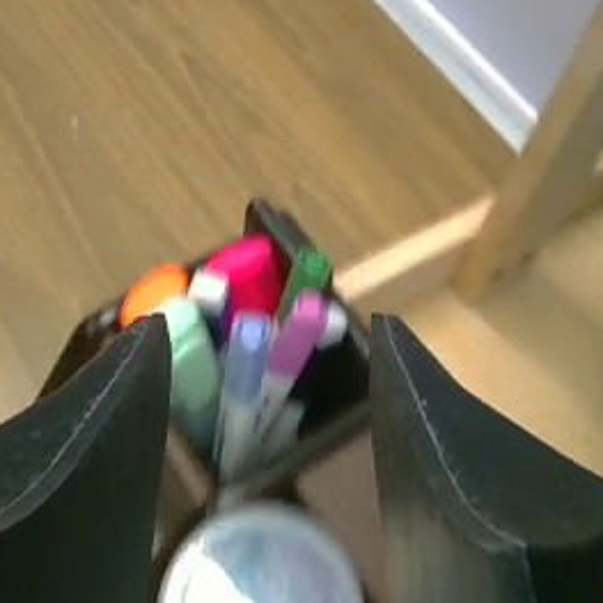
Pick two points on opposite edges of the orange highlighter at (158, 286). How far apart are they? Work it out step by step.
Physical span ≈ 2.3 cm
Edges: (122, 308), (184, 272)
Apparent span = sqrt((184 - 122)^2 + (308 - 272)^2) = 72 px
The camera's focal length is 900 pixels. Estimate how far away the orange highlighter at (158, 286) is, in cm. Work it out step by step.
Depth = focal length * physical span / apparent span = 900 * 2.3 / 72 = 28.8 cm
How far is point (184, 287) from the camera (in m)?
0.299
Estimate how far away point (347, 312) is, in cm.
30.8
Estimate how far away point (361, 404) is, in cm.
30.0
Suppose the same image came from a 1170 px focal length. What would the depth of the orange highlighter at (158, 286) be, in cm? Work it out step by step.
Depth = focal length * physical span / apparent span = 1170 * 2.3 / 72 = 37.4 cm
